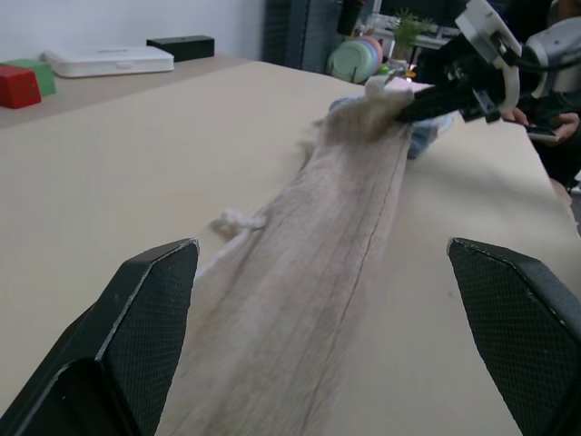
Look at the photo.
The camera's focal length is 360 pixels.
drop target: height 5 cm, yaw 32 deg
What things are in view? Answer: Beige cloth item, white cord, colored blocks, white case, black box, robot arm, plant
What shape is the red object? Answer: The red object is a block shaped like a cube.
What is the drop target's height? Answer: 5 cm
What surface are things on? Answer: A pale, cream-colored tabletop
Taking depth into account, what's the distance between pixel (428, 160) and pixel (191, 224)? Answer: 12.4 in
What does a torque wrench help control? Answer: How tightly a bolt is turned
